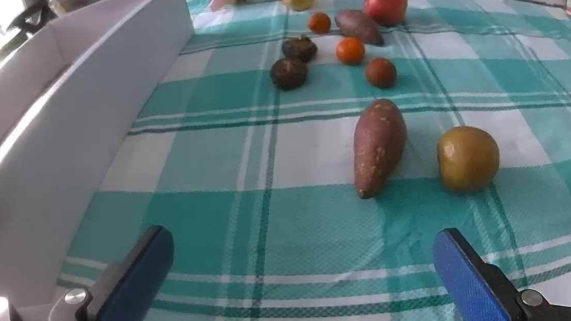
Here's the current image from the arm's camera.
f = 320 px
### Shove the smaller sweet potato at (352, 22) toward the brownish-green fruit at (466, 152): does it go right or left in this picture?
right

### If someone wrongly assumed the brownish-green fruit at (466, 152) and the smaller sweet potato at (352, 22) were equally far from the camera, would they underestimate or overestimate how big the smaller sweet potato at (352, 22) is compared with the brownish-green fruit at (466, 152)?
underestimate

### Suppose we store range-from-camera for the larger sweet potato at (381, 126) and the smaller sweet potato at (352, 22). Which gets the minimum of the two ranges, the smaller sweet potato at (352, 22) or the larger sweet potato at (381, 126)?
the larger sweet potato

